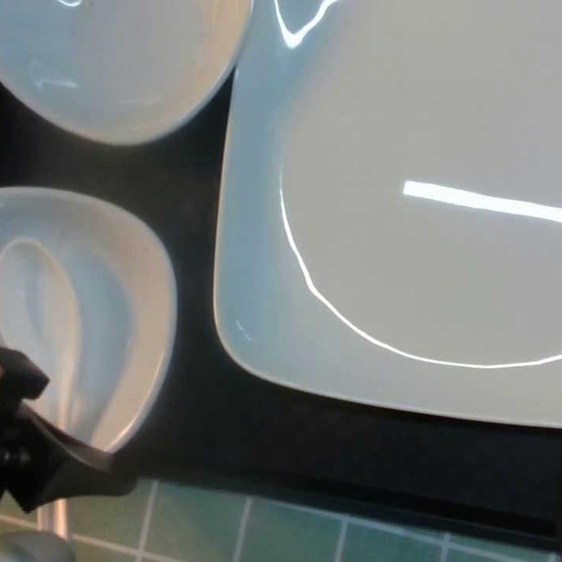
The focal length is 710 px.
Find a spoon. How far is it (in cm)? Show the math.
Location: (35, 304)
Opposite edges: (9, 244), (71, 392)
Apparent span = √((71 − 9)² + (392 − 244)²) = 160 px
Physical span ≈ 7.8 cm
Distance from the camera = focal length × physical span ÷ apparent span = 710 × 7.8 ÷ 160 = 34.6 cm
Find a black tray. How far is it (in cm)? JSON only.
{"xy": [341, 444], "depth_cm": 33.3}
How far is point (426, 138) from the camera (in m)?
0.344
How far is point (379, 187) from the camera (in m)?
0.343
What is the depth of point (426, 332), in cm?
33.3
